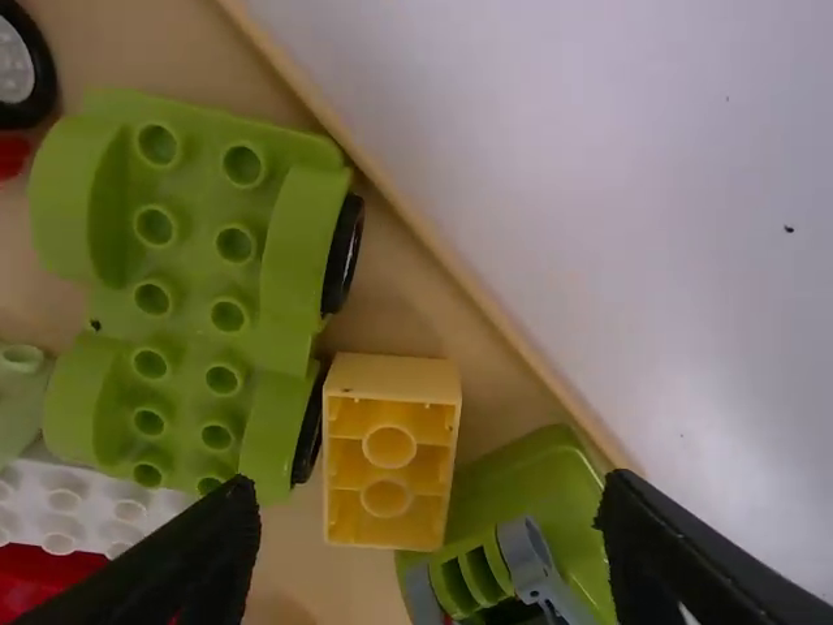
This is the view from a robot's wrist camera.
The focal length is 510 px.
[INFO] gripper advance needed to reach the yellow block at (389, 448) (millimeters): 28
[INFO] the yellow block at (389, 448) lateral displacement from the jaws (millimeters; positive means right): -10
